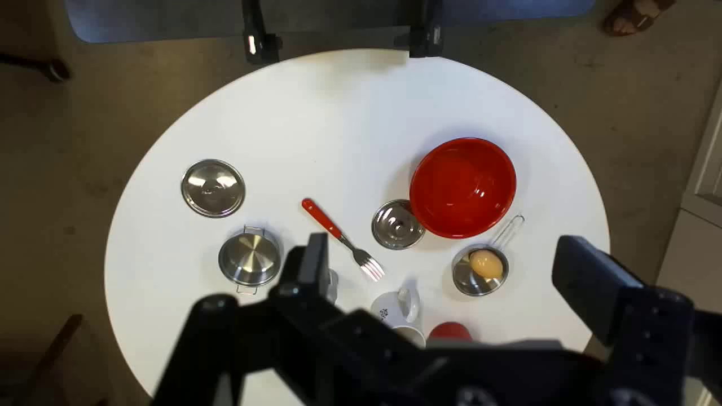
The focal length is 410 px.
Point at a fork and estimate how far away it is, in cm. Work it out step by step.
Pixel: (338, 234)
Edges: (303, 199), (381, 277)
Size in pixels = sqrt((381 - 303)**2 + (277 - 199)**2) = 110 px
Physical size ~ 19.9 cm
Distance = focal length * physical size / size in pixels = 410 * 19.9 / 110 = 74.2 cm
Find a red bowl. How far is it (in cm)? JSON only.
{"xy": [462, 188], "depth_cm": 68.0}
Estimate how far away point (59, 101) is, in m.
1.391
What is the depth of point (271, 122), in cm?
63.2
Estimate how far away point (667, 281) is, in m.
1.631
